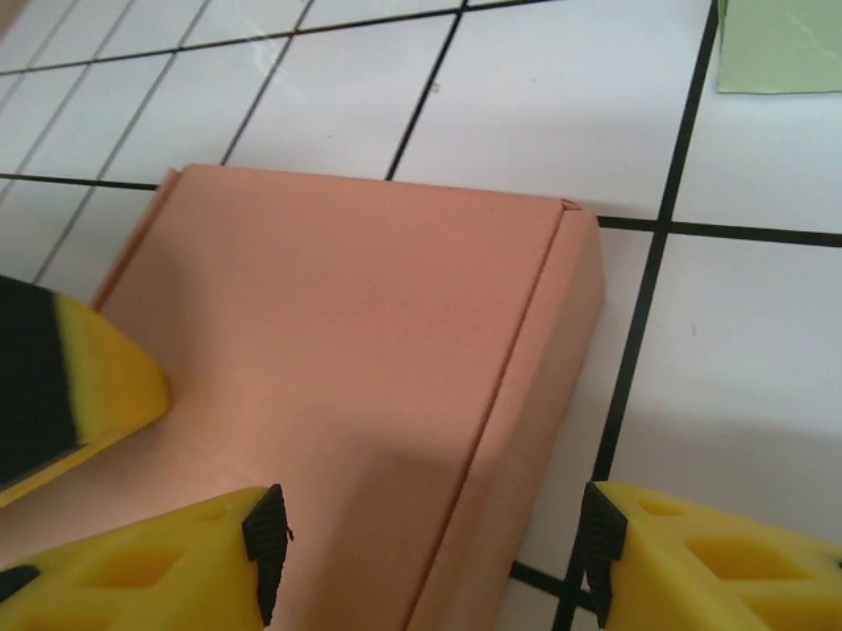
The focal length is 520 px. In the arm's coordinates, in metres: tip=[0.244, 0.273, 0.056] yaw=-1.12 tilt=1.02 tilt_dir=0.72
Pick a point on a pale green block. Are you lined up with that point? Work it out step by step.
Pale green block: at (782, 45)
Going straight down, the gripper lands at: (450, 518)
Gap right in the picture: about 0.092 m
Gap up in the picture: about 0.112 m
Picture right, in the arm's axes = (cos(yaw), sin(yaw)) = (cos(-1.12), sin(-1.12)) = (0.436, -0.900)
Picture up, in the arm's axes = (-sin(yaw), cos(yaw)) = (0.900, 0.436)
Move = gap right * picture right + gap up * picture up = 0.092 * (0.436, -0.900) + 0.112 * (0.900, 0.436) = (0.141, -0.034) m
Target = tip + move = (0.244, 0.273) + (0.141, -0.034) = (0.385, 0.239) m
Distance to move = sqrt(0.141^2 + (-0.034)^2) = 0.145 m
Lined up (within 0.02 m)? 0.145 >= 0.02, so no
